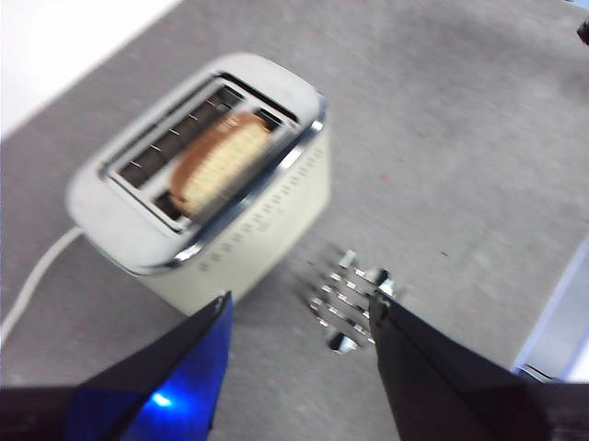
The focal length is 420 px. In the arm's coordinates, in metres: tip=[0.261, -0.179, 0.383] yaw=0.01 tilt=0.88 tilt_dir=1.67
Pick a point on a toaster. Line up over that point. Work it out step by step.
Toaster: at (212, 253)
Where the gripper would land: (343, 420)
Error right in the image ≈ -0.105 m
Error up in the image ≈ 0.124 m
Image right, in the arm's axes = (cos(yaw), sin(yaw)) = (cos(0.01), sin(0.01)) = (1.000, 0.010)
Image up, in the arm's axes = (-sin(yaw), cos(yaw)) = (-0.010, 1.000)
Move = error right × image right + error up × image up = -0.105 × (1.000, 0.010) + 0.124 × (-0.010, 1.000) = (-0.106, 0.123) m
Goal = tip + move = (0.261, -0.179) + (-0.106, 0.123) = (0.155, -0.056) m
Length of the move = √((-0.106)² + 0.123²) = 0.162 m
Lined up before the move (within 0.02 m)? 0.162 ≥ 0.02, so no
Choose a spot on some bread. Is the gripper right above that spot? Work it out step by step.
Bread: at (230, 146)
Where the gripper would land: (343, 420)
Error right in the image ≈ -0.081 m
Error up in the image ≈ 0.203 m
Image right, in the arm's axes = (cos(yaw), sin(yaw)) = (cos(0.01), sin(0.01)) = (1.000, 0.010)
Image up, in the arm's axes = (-sin(yaw), cos(yaw)) = (-0.010, 1.000)
Move = error right × image right + error up × image up = -0.081 × (1.000, 0.010) + 0.203 × (-0.010, 1.000) = (-0.083, 0.202) m
Goal = tip + move = (0.261, -0.179) + (-0.083, 0.202) = (0.178, 0.023) m
Length of the move = √((-0.083)² + 0.202²) = 0.218 m
Lined up (within 0.02 m)? 0.218 ≥ 0.02, so no
